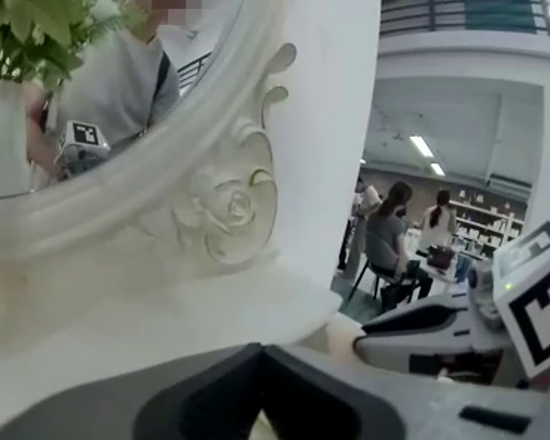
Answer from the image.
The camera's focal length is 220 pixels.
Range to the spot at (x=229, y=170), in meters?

~0.258 meters.

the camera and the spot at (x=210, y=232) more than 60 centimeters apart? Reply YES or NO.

NO.

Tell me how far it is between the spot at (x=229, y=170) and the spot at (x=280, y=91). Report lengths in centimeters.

~12.4 centimeters.

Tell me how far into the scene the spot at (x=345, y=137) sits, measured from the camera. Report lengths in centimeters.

~49.3 centimeters.

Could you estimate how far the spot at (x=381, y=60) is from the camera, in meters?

~2.253 meters.

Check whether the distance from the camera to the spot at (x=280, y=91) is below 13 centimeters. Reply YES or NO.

NO.

